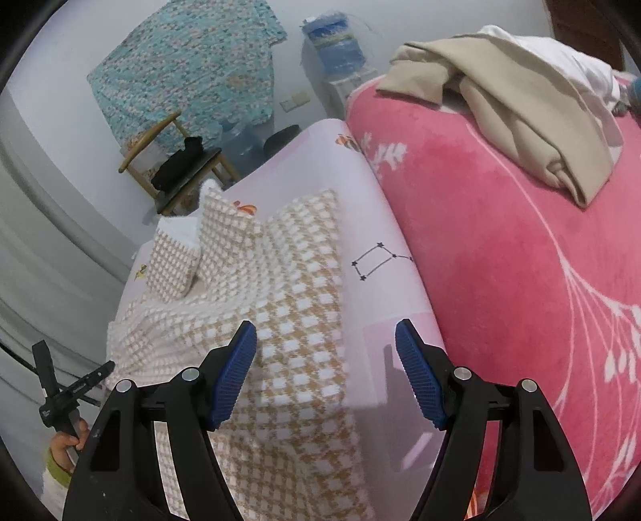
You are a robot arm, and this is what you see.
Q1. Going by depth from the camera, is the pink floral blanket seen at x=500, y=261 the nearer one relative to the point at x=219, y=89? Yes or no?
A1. yes

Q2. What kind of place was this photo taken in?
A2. It was taken indoors, in what looks like a bedroom.

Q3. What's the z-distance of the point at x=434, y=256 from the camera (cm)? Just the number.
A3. 17.9

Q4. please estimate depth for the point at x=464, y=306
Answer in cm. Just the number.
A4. 14.9

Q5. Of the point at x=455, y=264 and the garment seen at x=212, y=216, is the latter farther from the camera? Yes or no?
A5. yes

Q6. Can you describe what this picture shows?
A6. A gripper with blue-padded jaws is held over a pale bed with a beige-and-white checked cloth on it, next to a pink blanket with a folded tan cloth on top, while a hand holds another device at the lower left.

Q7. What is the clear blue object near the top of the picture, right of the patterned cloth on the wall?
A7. A large water bottle

